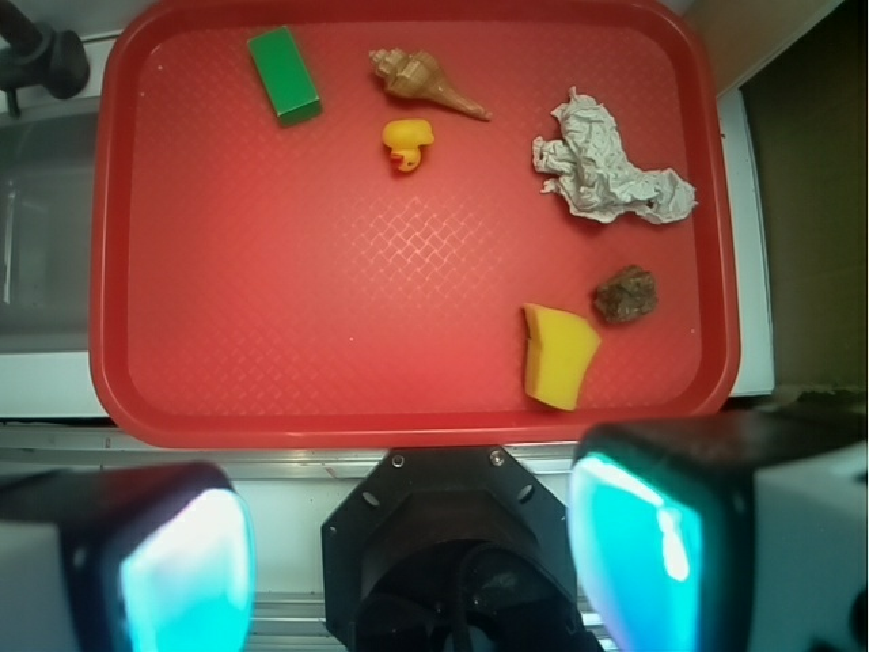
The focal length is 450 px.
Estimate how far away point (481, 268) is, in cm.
28.7
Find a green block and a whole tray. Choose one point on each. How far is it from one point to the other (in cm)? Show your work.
Green block: at (285, 76), depth ≈ 28.1 cm
Whole tray: at (135, 270), depth ≈ 27.9 cm
Offset across the image ≈ 15.8 cm
Depth offset = 28.1 - 27.9 = 0.2 cm
Distance = √(offset across the image² + depth offset²) = √(15.8² + 0.2²) = 15.8 cm
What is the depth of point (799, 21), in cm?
20.6
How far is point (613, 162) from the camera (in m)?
0.258
